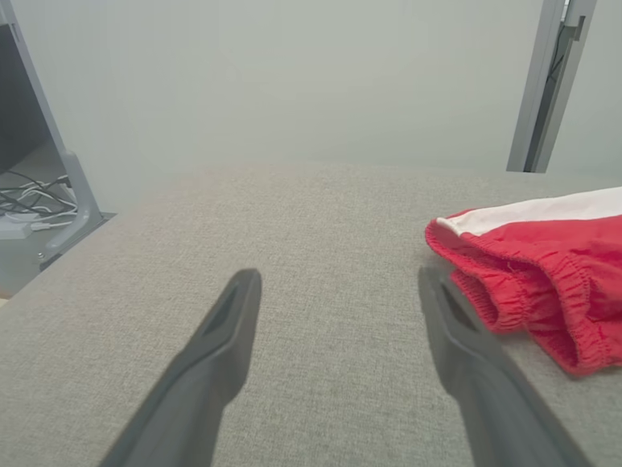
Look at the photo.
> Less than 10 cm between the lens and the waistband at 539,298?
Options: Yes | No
No
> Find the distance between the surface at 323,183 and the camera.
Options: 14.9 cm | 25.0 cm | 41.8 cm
41.8 cm
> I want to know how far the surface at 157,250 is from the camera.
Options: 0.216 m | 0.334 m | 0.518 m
0.334 m
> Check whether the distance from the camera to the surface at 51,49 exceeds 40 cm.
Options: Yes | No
Yes
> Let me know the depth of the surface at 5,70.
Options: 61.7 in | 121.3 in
61.7 in
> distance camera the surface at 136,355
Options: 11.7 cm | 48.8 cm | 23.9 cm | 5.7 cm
23.9 cm
